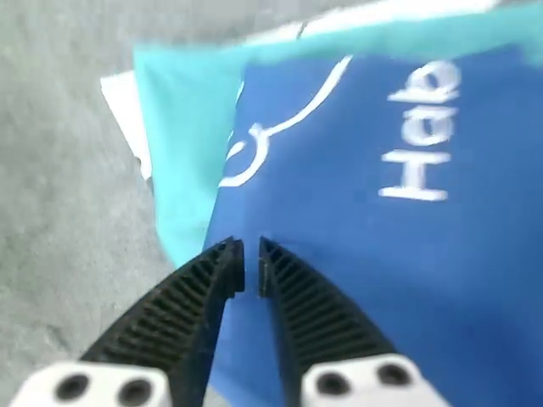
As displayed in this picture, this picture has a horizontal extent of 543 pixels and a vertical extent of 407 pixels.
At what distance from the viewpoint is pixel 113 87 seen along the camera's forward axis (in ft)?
0.568

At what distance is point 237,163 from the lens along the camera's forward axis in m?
0.158

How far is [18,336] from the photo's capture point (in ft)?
0.731

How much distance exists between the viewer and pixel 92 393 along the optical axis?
0.229 feet

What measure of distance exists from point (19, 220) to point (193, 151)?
0.112m

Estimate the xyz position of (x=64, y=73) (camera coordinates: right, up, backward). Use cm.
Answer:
(-9.9, 6.2, -18.9)

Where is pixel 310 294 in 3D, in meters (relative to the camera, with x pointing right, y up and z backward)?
(0.012, -0.026, -0.105)

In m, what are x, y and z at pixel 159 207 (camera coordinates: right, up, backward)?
(-0.050, -0.004, -0.178)

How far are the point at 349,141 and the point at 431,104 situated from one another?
3.5 cm

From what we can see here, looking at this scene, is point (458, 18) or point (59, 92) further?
point (59, 92)

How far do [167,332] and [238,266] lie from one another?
44mm

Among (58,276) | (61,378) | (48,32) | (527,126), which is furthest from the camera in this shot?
(58,276)

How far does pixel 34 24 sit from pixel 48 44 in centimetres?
1.1

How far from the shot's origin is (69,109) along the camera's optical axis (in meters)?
0.193

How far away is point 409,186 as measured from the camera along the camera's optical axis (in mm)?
154

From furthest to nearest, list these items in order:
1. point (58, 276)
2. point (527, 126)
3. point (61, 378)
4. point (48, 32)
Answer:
point (58, 276) > point (48, 32) > point (527, 126) > point (61, 378)

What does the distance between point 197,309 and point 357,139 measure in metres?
0.093

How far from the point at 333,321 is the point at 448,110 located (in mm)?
103

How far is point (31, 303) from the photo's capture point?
0.217 meters

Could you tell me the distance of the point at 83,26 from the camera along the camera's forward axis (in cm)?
18.4

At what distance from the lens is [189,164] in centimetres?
17.0

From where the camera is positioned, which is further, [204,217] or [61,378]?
[204,217]

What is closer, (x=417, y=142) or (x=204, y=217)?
(x=417, y=142)
